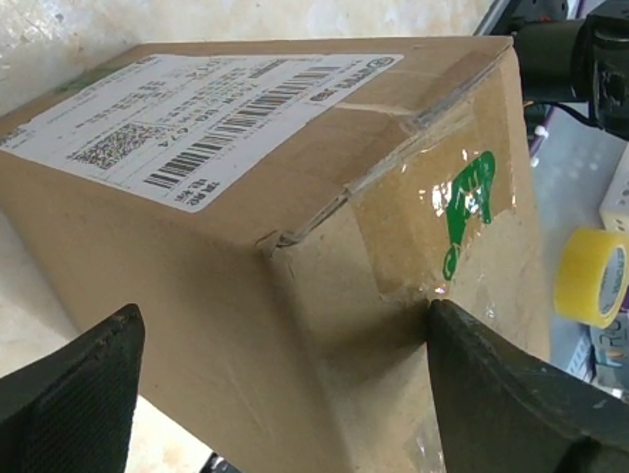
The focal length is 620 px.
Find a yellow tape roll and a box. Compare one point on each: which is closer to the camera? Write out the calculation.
Yellow tape roll: pixel (598, 254), depth: about 65.3 cm
Box: pixel (266, 187), depth: about 13.3 cm
Compare the depths: 13.3 < 65.3
Closer to the camera: box
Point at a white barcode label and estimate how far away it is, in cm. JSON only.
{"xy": [162, 133], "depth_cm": 17.7}
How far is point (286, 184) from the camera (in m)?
0.131
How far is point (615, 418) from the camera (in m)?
0.080
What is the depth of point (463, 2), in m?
0.452
